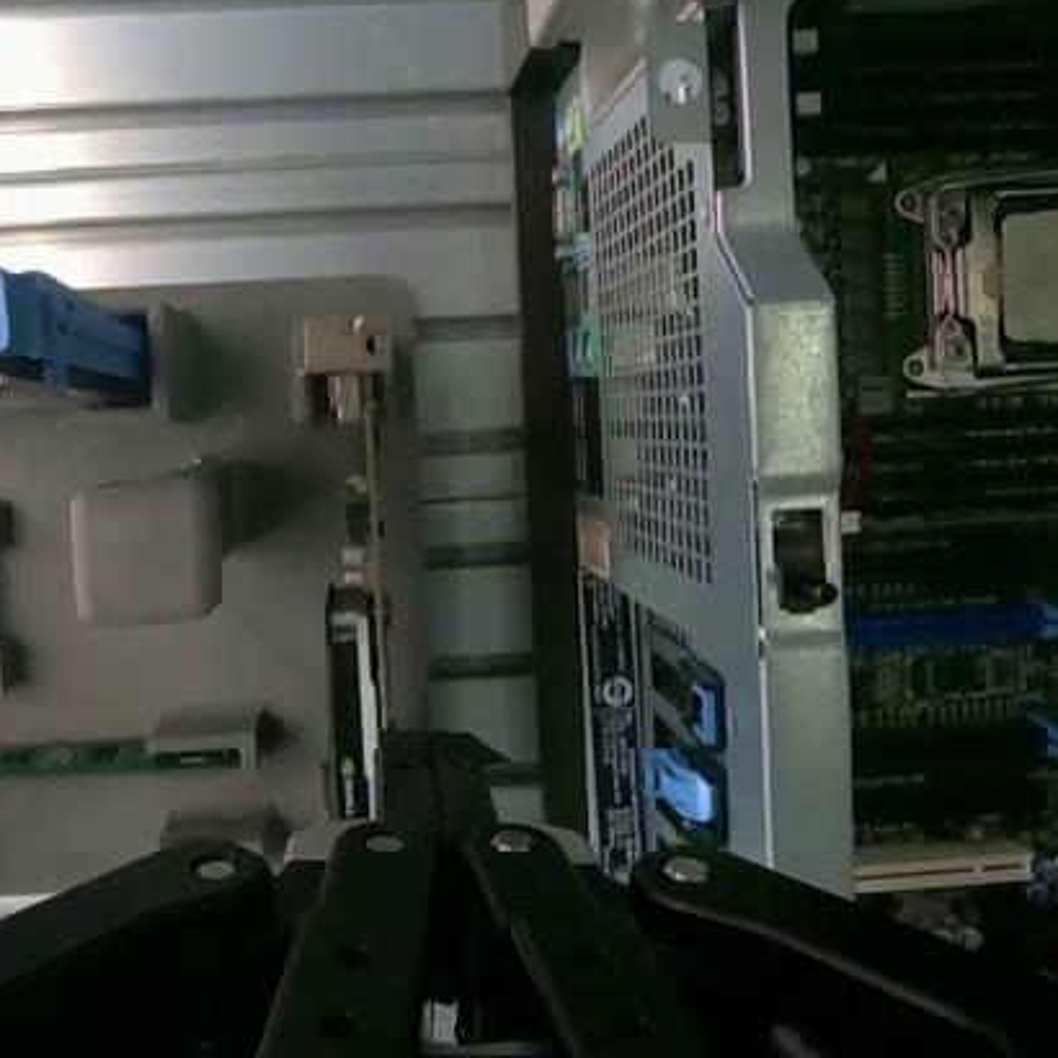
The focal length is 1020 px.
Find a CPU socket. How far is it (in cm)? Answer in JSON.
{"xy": [1048, 264], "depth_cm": 33.7}
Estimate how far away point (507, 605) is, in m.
0.362
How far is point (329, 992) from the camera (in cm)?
7.7
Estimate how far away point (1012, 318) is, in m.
0.337
